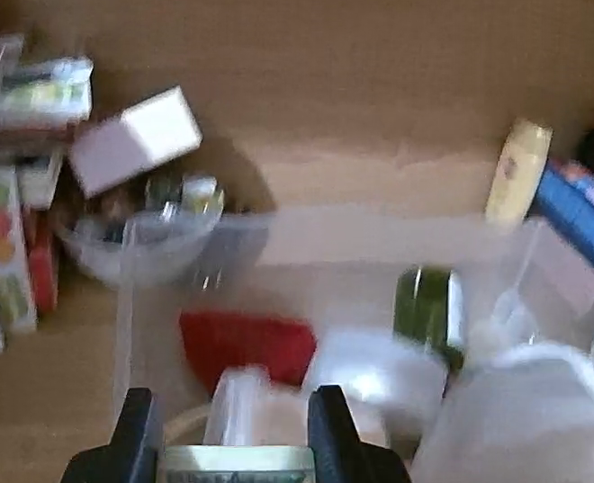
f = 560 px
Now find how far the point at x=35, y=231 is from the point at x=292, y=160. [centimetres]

20.4 cm

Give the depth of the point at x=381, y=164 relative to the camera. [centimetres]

44.5 cm

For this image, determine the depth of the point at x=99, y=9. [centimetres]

30.9 cm

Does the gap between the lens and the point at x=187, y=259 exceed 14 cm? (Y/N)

Y

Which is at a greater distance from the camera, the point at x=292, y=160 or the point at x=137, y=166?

the point at x=292, y=160

